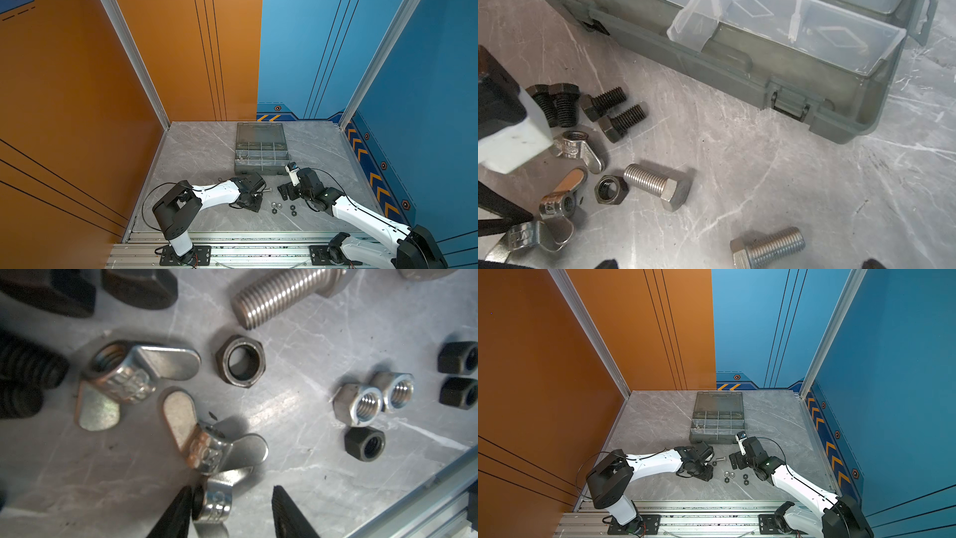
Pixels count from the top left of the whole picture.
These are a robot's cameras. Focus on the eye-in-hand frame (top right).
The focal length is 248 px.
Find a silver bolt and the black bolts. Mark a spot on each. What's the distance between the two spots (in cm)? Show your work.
Silver bolt: pixel (770, 250), depth ≈ 16.7 cm
Black bolts: pixel (592, 109), depth ≈ 20.5 cm
Offset across the image ≈ 16.9 cm
Depth offset = 20.5 - 16.7 = 3.8 cm
Straight-line distance = √(offset across the image² + depth offset²) = √(16.9² + 3.8²) = 17.3 cm
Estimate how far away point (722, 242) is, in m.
0.185
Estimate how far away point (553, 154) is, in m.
0.212
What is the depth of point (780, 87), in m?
0.165
